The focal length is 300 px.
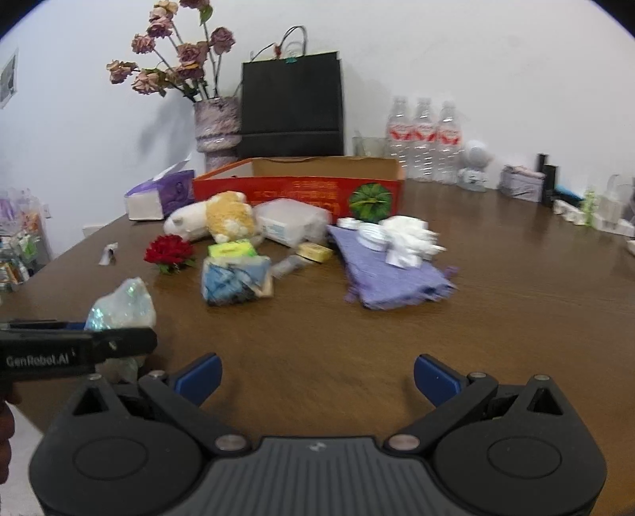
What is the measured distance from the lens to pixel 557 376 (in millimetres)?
164

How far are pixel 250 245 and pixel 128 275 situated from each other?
16.9 centimetres

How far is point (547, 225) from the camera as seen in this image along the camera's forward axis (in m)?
0.452

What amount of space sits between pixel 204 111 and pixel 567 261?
0.839 meters

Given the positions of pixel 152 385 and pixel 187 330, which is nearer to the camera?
pixel 152 385

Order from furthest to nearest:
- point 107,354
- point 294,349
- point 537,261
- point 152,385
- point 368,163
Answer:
1. point 368,163
2. point 537,261
3. point 294,349
4. point 107,354
5. point 152,385

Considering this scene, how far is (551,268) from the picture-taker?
30.2 cm

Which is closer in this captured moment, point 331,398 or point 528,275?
point 331,398

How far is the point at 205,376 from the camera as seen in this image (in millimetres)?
110

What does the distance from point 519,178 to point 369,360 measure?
0.704m

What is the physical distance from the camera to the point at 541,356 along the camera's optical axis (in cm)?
18.4

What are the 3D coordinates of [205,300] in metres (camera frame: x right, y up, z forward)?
(-0.107, -0.014, 0.266)

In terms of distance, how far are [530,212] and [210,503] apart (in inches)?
28.17

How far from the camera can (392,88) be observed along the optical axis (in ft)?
2.039

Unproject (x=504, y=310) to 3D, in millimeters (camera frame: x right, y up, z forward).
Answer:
(174, -23, 236)

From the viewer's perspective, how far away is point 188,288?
0.285 m

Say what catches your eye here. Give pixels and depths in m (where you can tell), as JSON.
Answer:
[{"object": "blue packet", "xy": [234, 280], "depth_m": 0.254}, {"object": "clear plastic box", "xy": [292, 224]}, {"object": "plush toy", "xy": [214, 216], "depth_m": 0.343}, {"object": "purple pouch", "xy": [391, 274], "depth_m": 0.273}, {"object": "purple tissue box", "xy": [161, 197], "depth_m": 0.474}, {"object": "red cardboard box", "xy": [298, 191], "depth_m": 0.399}]

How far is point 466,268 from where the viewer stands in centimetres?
30.3
